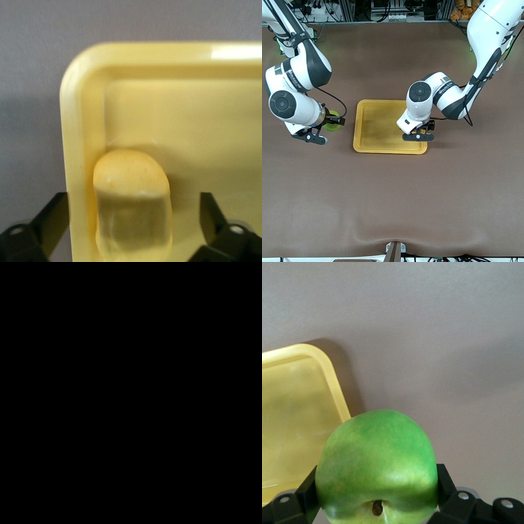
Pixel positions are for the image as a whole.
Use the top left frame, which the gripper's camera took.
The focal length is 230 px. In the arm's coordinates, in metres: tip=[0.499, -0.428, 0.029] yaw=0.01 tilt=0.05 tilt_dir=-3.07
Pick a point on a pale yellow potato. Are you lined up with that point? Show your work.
Pale yellow potato: at (133, 202)
Going straight down, the gripper lands at: (135, 205)
Error right in the picture ≈ -0.002 m
Error up in the picture ≈ 0.002 m
Picture right, in the arm's axes = (cos(yaw), sin(yaw)) = (cos(0.01), sin(0.01)) = (1.000, 0.010)
Picture up, in the arm's axes = (-sin(yaw), cos(yaw)) = (-0.010, 1.000)
Move = error right × picture right + error up × picture up = -0.002 × (1.000, 0.010) + 0.002 × (-0.010, 1.000) = (-0.002, 0.002) m
Goal = tip + move = (0.499, -0.428) + (-0.002, 0.002) = (0.497, -0.426) m
Distance to move = √((-0.002)² + 0.002²) = 0.003 m
Lined up (within 0.02 m)? 0.003 < 0.02, so yes
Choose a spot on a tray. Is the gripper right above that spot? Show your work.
Tray: at (79, 118)
Going straight down, the gripper lands at: (135, 205)
Error right in the picture ≈ -0.043 m
Error up in the picture ≈ 0.062 m
Picture right, in the arm's axes = (cos(yaw), sin(yaw)) = (cos(0.01), sin(0.01)) = (1.000, 0.010)
Picture up, in the arm's axes = (-sin(yaw), cos(yaw)) = (-0.010, 1.000)
Move = error right × picture right + error up × picture up = -0.043 × (1.000, 0.010) + 0.062 × (-0.010, 1.000) = (-0.044, 0.062) m
Goal = tip + move = (0.499, -0.428) + (-0.044, 0.062) = (0.455, -0.366) m
Distance to move = √((-0.044)² + 0.062²) = 0.076 m
Lined up (within 0.02 m)? 0.076 ≥ 0.02, so no
